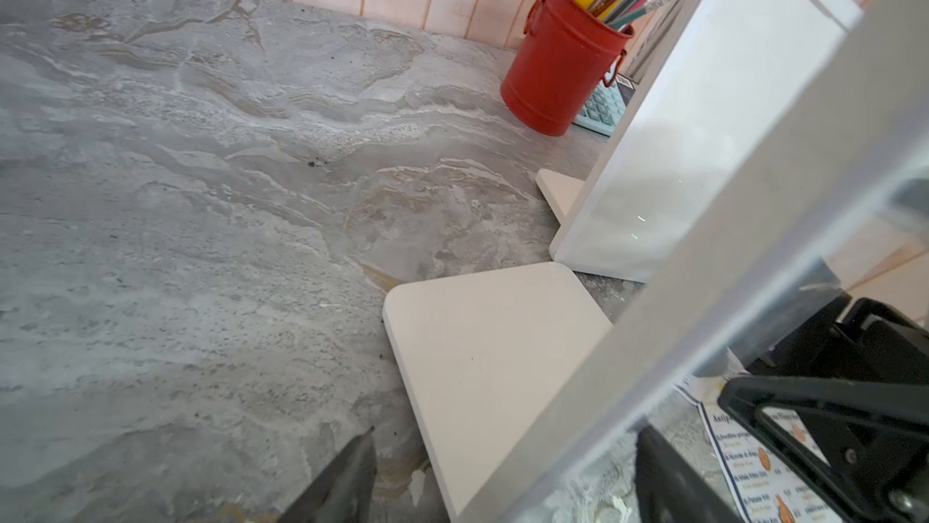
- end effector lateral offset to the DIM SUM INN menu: 0.201 m to the right
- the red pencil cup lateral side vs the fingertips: right
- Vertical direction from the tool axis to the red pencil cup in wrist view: up
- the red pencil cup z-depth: 0.337 m
